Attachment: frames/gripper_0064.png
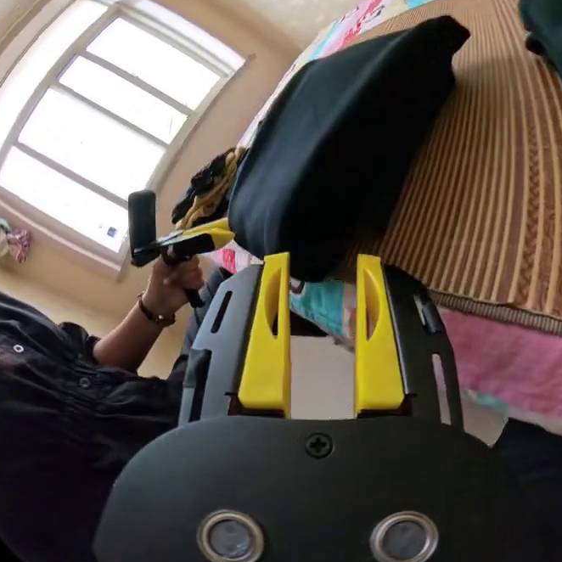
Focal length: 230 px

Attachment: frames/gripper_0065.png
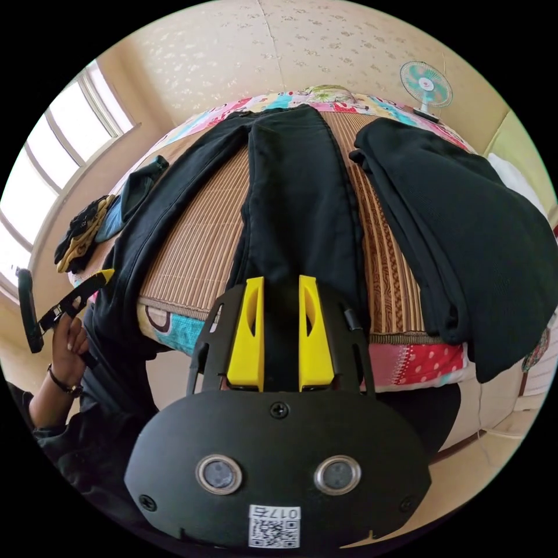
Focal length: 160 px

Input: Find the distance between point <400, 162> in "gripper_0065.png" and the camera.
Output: 0.1m
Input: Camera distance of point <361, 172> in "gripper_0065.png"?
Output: 0.2m
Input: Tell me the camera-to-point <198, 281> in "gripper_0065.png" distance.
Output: 0.2m
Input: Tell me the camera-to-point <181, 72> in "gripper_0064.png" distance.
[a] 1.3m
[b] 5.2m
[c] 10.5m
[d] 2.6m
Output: [a]
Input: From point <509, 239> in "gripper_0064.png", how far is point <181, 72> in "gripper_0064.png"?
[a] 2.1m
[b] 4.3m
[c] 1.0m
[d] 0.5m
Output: [a]
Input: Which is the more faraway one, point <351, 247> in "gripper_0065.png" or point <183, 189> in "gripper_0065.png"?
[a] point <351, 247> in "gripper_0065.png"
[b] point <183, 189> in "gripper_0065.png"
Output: [b]
